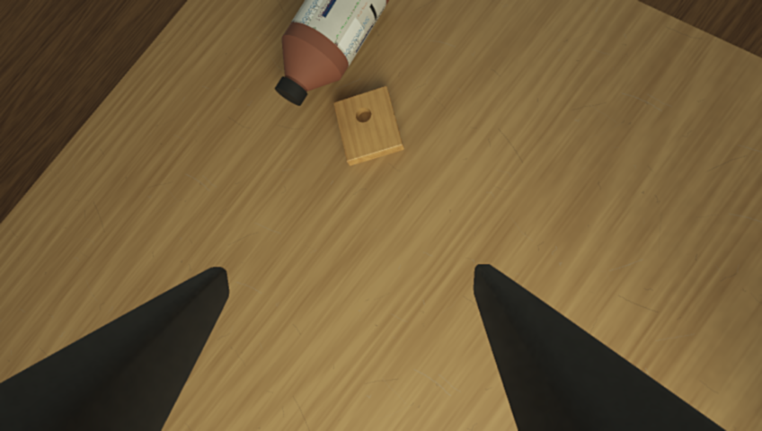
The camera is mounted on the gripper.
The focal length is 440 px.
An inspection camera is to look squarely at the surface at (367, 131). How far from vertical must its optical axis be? 0 degrees
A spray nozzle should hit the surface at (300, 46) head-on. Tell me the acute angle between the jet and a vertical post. 36 degrees
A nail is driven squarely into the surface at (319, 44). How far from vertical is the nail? 32 degrees
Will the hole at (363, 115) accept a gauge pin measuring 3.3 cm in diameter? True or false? False
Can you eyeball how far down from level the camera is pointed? 73 degrees
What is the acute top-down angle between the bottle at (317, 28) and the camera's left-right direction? 59 degrees
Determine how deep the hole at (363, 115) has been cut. 0.9 cm
